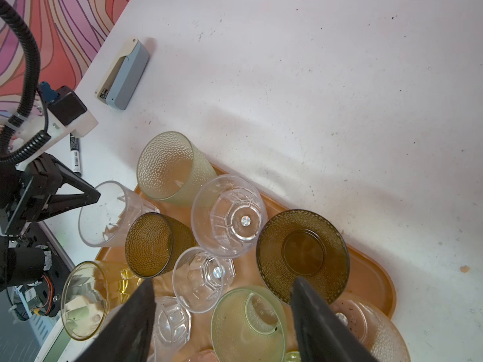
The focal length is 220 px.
Question for the scene: gripper goes 60 mm ahead in its facing direction — is the tray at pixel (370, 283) still beyond it?
A. No
B. Yes
B.
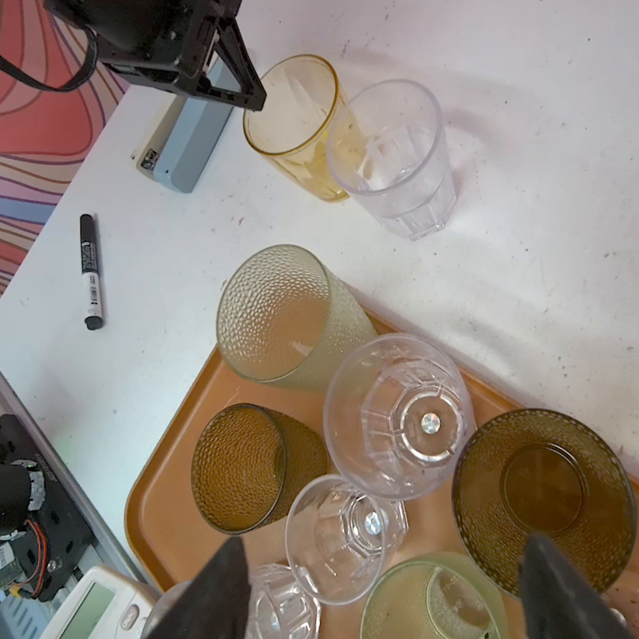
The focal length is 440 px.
Question for the scene: gripper goes 90 mm ahead in its facing direction — is the tray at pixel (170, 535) still beyond it?
A. No
B. Yes
B.
